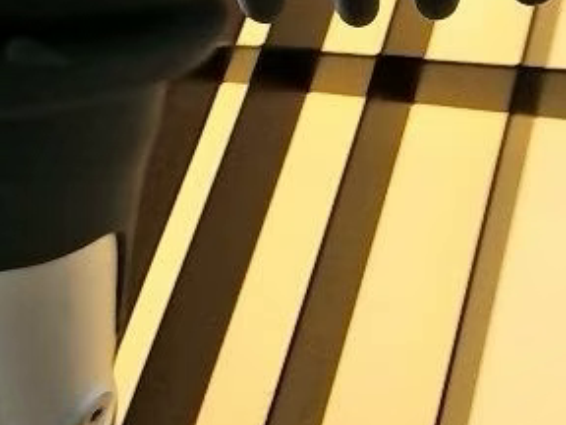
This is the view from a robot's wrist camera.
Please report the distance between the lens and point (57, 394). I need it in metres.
0.077 meters
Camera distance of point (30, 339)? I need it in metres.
0.072 meters
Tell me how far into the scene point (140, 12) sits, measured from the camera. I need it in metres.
0.062 meters
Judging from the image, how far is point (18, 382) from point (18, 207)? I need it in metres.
0.021 meters
